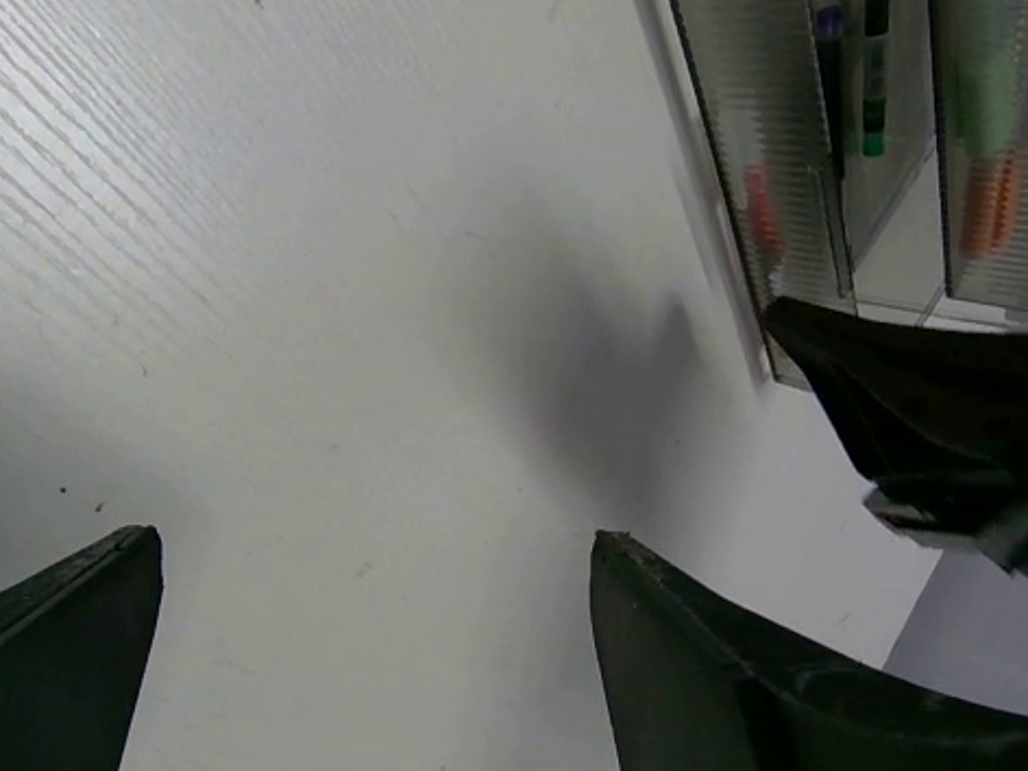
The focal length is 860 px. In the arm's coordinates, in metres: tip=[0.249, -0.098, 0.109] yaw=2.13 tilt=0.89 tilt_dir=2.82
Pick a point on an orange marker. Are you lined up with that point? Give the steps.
Orange marker: pixel (996, 201)
Spot straight below the gripper: (116, 417)
Error right in the image ≈ 0.356 m
Error up in the image ≈ 0.039 m
Image right, in the arm's axes = (cos(yaw), sin(yaw)) = (cos(2.13), sin(2.13)) = (-0.531, 0.848)
Image up, in the arm's axes = (-sin(yaw), cos(yaw)) = (-0.848, -0.531)
Move = error right · image right + error up · image up = 0.356 · (-0.531, 0.848) + 0.039 · (-0.848, -0.531) = (-0.222, 0.281) m
Goal = tip + move = (0.249, -0.098) + (-0.222, 0.281) = (0.027, 0.183) m
Distance to move = √((-0.222)² + 0.281²) = 0.358 m
Lined up (within 0.02 m)? 0.358 ≥ 0.02, so no
